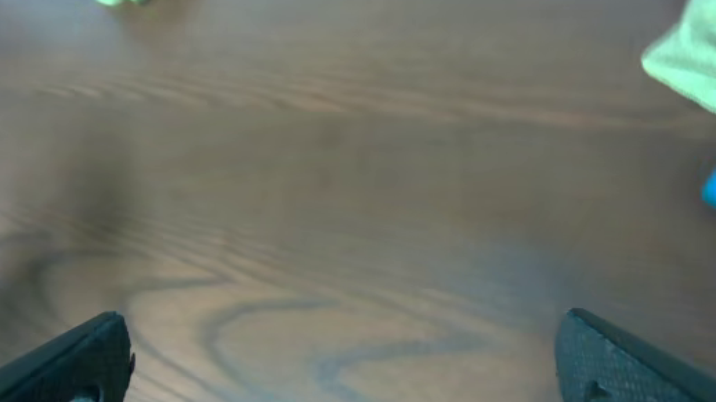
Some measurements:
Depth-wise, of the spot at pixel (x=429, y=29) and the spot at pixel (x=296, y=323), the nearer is the spot at pixel (x=296, y=323).
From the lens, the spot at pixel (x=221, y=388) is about 31.6 cm away.
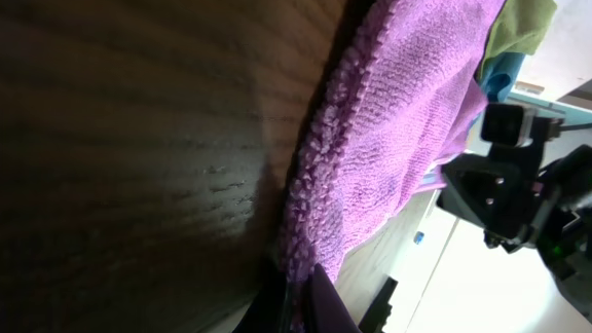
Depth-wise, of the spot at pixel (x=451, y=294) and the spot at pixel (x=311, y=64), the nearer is the spot at pixel (x=311, y=64).
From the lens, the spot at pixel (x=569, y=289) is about 33.3 cm away.
